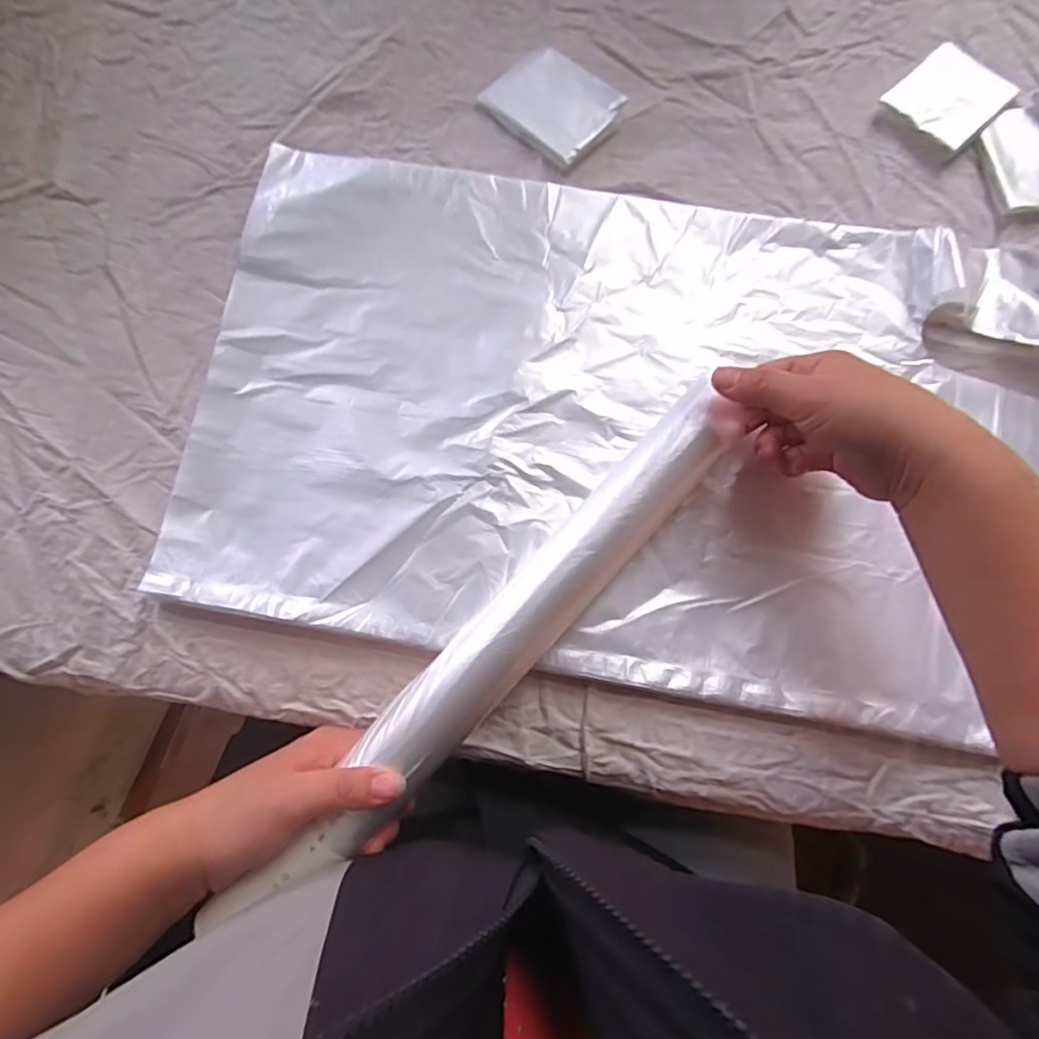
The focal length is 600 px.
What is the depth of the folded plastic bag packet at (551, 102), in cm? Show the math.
Endpoints: (504, 72), (598, 143)
Actual size ≈ 8.4 cm
Size in the image = √((598 - 504)² + (143 - 72)²) = 118 px
Depth = focal length · actual size / size in the image = 600 · 8.4 / 118 = 42.7 cm
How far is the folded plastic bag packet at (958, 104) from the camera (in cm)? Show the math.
Endpoints: (981, 63), (915, 130)
Actual size ≈ 6.7 cm
Size in the image = √((981 - 915)² + (130 - 63)²) = 94 px
Depth = focal length · actual size / size in the image = 600 · 6.7 / 94 = 42.8 cm
